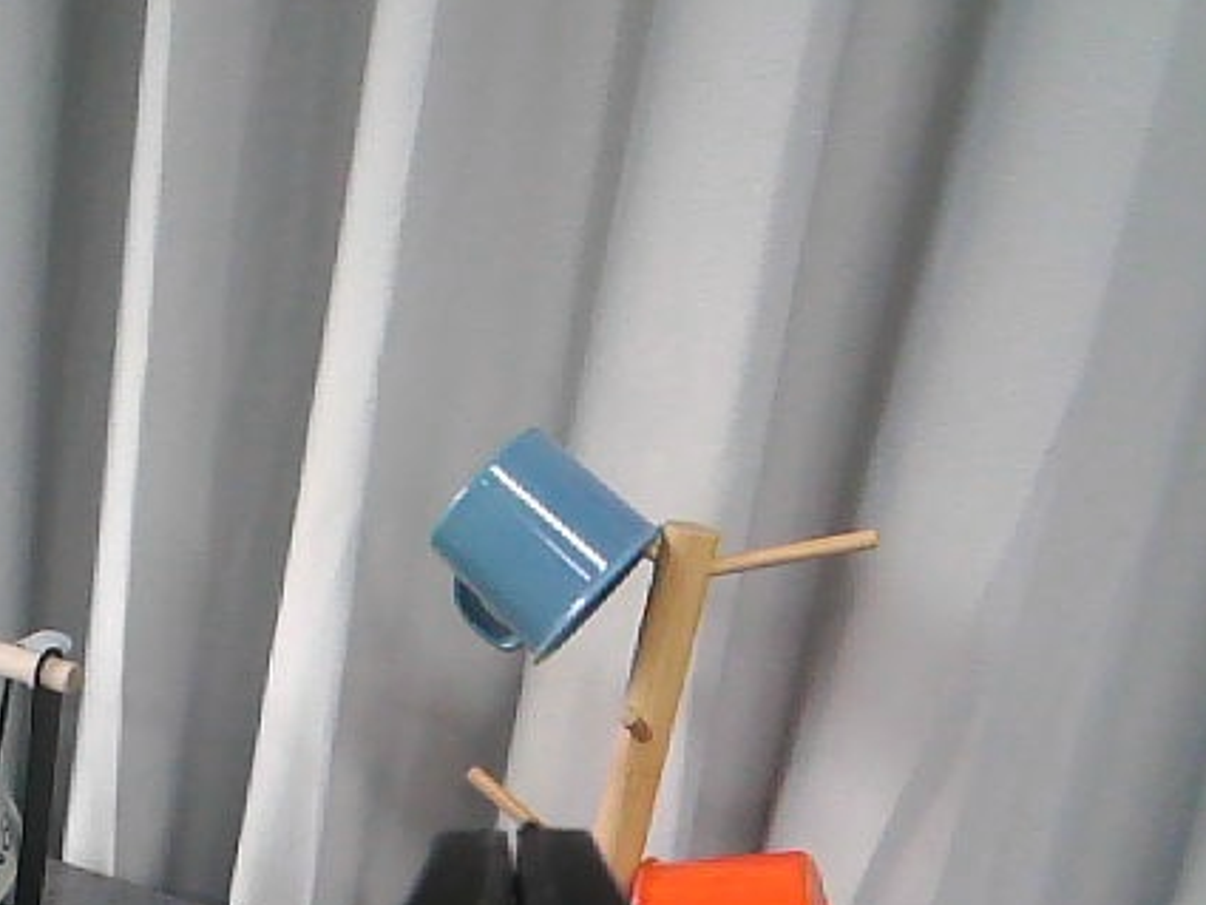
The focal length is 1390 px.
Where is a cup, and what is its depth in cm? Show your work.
Position in the image: (537, 540)
Edge pixels: (459, 491), (597, 604)
Apparent span = √((597 - 459)² + (604 - 491)²) = 178 px
Physical span ≈ 7.1 cm
Distance = focal length × physical span / apparent span = 1390 × 7.1 / 178 = 55.4 cm
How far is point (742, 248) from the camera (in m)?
0.601
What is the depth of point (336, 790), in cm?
72.2
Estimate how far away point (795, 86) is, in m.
0.578
